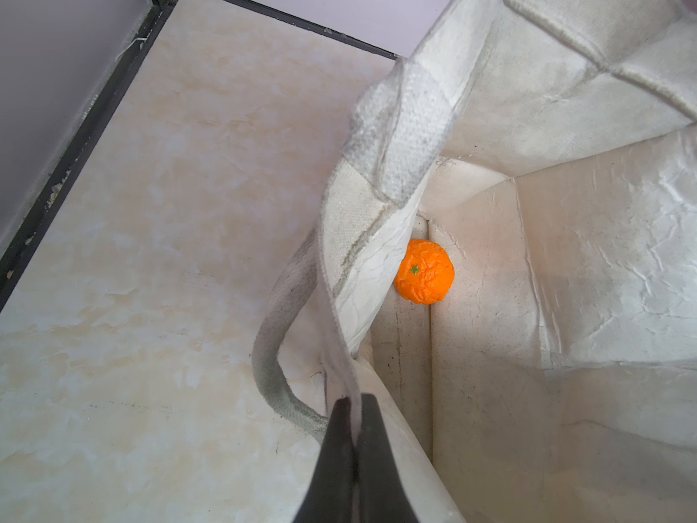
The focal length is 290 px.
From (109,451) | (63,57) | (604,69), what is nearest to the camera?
(604,69)

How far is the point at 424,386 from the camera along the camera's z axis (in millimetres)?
326

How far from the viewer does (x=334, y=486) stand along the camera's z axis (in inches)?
2.51

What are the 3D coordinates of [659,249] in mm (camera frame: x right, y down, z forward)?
(195, -7, 180)

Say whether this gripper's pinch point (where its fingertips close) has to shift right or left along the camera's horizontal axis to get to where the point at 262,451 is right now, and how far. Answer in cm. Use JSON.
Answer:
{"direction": "left", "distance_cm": 8.0}

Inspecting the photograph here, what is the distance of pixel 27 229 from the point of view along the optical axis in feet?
1.079

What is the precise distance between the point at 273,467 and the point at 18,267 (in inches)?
11.84

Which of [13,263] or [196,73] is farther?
[196,73]

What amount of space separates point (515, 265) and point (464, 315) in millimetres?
72

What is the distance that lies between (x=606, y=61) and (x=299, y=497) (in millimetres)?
356

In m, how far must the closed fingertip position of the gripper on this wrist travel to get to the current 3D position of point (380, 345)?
0.235

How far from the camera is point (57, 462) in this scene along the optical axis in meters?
0.245

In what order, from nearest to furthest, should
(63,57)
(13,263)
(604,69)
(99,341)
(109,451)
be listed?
(604,69)
(109,451)
(99,341)
(13,263)
(63,57)

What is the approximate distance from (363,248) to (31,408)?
12.94 inches

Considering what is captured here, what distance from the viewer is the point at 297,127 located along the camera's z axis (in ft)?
1.307

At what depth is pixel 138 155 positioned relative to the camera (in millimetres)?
336

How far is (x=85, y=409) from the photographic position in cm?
25.9

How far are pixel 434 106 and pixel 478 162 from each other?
0.160m

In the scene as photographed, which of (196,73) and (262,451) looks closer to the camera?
(262,451)

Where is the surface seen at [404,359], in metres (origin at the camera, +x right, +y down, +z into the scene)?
(0.062, 0.101, 0.327)

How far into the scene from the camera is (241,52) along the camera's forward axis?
0.416 m

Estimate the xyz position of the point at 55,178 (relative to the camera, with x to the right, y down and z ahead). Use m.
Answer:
(-0.356, -0.095, 0.356)

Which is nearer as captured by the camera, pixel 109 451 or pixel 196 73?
pixel 109 451

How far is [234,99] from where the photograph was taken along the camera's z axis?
0.390 metres

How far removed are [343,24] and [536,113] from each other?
46.2 centimetres

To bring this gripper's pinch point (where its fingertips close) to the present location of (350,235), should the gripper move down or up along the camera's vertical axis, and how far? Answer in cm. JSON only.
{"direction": "up", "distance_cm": 5.6}

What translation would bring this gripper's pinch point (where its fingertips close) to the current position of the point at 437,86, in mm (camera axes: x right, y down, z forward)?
(30, -103, 1)
